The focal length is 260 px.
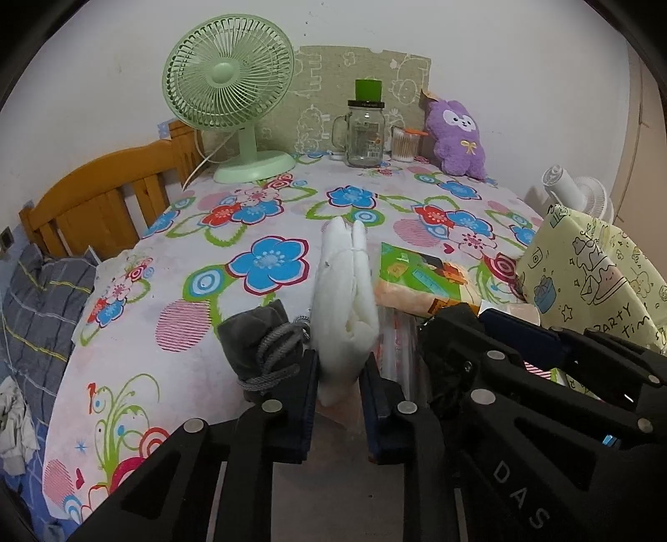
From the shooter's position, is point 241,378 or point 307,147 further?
point 307,147

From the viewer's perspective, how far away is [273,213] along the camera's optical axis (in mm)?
320

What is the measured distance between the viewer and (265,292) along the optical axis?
0.705 ft

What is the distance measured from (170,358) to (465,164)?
0.60 m

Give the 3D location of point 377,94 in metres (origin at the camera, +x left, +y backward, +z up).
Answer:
(-0.076, -0.373, 0.369)

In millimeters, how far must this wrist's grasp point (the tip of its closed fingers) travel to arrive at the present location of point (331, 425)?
45

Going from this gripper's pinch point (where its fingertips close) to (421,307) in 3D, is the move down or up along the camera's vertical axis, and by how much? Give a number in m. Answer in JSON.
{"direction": "up", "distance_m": 0.025}

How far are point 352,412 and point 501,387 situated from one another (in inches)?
3.67

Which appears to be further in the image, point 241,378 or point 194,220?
point 194,220

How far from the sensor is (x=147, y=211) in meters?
0.55

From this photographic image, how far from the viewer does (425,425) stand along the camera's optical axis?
2.55 inches

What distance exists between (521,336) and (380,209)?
26.5cm

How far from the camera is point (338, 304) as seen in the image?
10.0 cm

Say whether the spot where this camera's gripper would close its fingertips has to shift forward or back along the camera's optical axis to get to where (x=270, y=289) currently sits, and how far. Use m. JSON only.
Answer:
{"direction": "forward", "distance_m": 0.087}

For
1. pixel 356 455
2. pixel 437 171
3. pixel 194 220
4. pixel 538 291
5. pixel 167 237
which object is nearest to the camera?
pixel 356 455

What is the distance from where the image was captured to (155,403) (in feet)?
0.44

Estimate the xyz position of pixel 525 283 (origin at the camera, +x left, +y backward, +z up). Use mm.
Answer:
(-185, -201, 8)

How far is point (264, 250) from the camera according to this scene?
260 mm

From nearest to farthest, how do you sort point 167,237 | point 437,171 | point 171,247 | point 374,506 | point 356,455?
point 374,506 → point 356,455 → point 171,247 → point 167,237 → point 437,171

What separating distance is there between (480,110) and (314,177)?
1.710ft

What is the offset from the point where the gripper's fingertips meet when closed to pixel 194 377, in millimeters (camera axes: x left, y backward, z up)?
(100, -24, -26)

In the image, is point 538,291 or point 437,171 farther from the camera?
point 437,171

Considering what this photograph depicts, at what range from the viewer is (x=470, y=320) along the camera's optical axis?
0.12 meters

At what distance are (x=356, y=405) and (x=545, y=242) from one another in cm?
20.8

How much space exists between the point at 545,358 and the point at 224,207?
1.308ft

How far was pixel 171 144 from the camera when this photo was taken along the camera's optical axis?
1.446ft

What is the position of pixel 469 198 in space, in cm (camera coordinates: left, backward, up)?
(-23.0, -38.2, 16.1)
